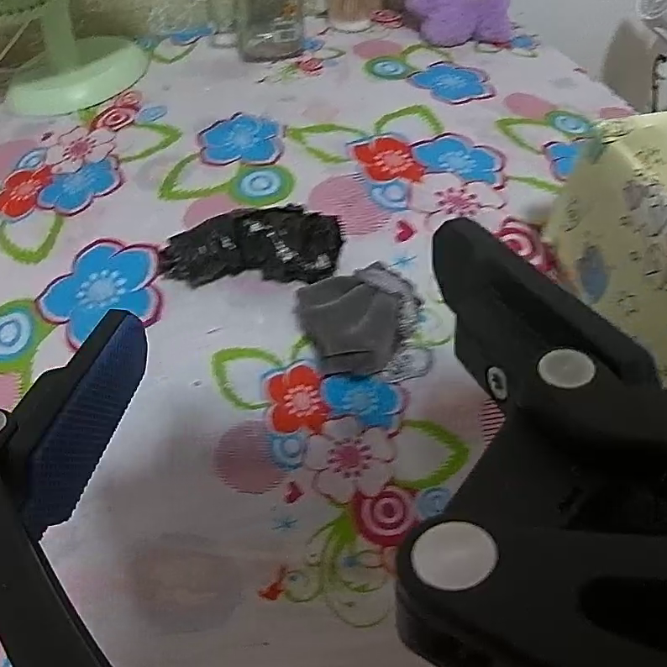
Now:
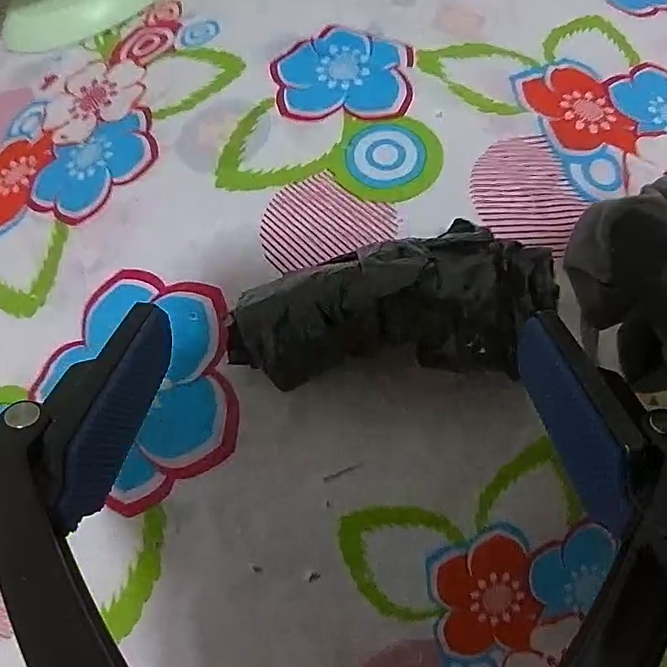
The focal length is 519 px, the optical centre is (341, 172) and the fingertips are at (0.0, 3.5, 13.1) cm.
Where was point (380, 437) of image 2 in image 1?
[240, 313]
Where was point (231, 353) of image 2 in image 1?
[162, 275]
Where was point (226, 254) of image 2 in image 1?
[162, 230]
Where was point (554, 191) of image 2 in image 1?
[359, 202]
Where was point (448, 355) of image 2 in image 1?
[279, 275]
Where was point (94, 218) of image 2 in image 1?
[81, 213]
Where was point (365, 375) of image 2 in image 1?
[234, 283]
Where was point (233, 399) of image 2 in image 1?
[160, 296]
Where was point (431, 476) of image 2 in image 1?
[266, 334]
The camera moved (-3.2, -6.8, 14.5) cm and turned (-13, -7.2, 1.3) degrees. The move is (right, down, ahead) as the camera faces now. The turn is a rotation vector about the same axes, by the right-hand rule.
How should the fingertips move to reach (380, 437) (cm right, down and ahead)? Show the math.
Same point in image 1: (240, 313)
Lens distortion: large, but it mostly cancels out here
With the camera's turn undone = (240, 313) rotated by (13, 7.2, -1.3) degrees = (311, 192)
Disparity in y = 192 − 437 = -245 px
Pixels from centre = 192 − 172 = 20 px
Depth = (focal length × move down − pixels from centre × move ahead) / disparity = (519 × (-6.8) − 20 × 14.5) / (-245) = (-3529.2 − 290) / (-245) = -3819.2 / (-245) = 15.6 cm
Right of the camera ≈ 1.3 cm
Down from the camera ≈ 8.8 cm
From the fingertips = (right, down, depth) − fingertips = (1.3, 8.8, 15.6) − (0.0, 3.5, 13.1) = (1.3, 5.3, 2.5) cm
Would closing now pinch that exact spot? no
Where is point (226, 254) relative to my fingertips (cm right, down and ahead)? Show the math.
Same point in image 1: (162, 230)
Lens distortion: small
With the camera's turn undone = (162, 230) rotated by (13, 7.2, -1.3) degrees = (233, 115)
Disparity in y = 115 − 254 = -139 px
Pixels from centre = 115 − 172 = -57 px
Depth = (focal length × move down − pixels from centre × move ahead) / disparity = (519 × (-6.8) − (-57) × 14.5) / (-139) = (-3529.2 − (-826.5)) / (-139) = -2702.7 / (-139) = 19.4 cm
Right of the camera ≈ -4.4 cm
Down from the camera ≈ 3.2 cm
From the fingertips = (right, down, depth) − fingertips = (-4.4, 3.2, 19.4) − (0.0, 3.5, 13.1) = (-4.4, -0.3, 6.3) cm
Would closing now pinch that exact spot? no
